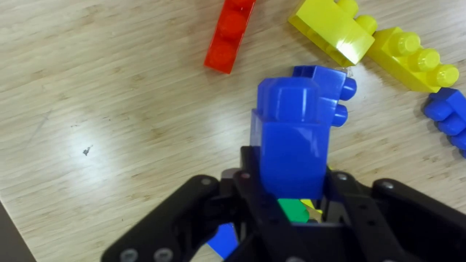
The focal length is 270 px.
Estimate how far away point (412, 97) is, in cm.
36.9
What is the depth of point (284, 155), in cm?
13.1
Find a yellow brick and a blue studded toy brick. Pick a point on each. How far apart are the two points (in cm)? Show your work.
Yellow brick: pixel (410, 62), depth ≈ 31.2 cm
Blue studded toy brick: pixel (445, 107), depth ≈ 34.4 cm
Offset across the image ≈ 8.4 cm
Depth offset = 34.4 - 31.2 = 3.2 cm
Straight-line distance = sqrt(offset across the image^2 + depth offset^2) = sqrt(8.4^2 + 3.2^2) = 9.0 cm
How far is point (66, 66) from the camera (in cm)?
31.1
